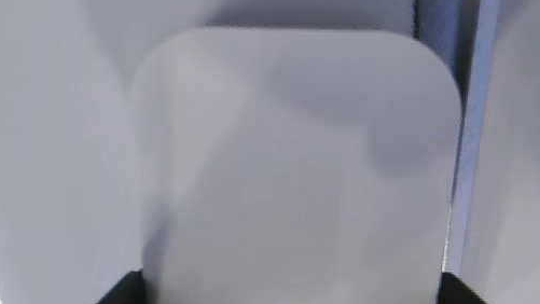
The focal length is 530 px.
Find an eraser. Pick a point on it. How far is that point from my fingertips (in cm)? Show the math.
Where the fingertips would meet: pixel (287, 303), depth ~ 12.1 cm
Eraser: pixel (296, 201), depth ~ 10.2 cm
Forward = object depth - fingertip depth = 10.2 - 12.1 = -1.9 cm
Right of the fingertips ~ 0.2 cm
Down from the fingertips ~ -2.4 cm
Straight-line distance = sqrt(forward**2 + right**2 + down**2) = sqrt((-1.9)**2 + 0.2**2 + (-2.4)**2) = 3.1 cm
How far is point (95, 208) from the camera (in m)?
0.14
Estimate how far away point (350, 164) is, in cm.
10.0
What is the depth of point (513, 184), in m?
0.15
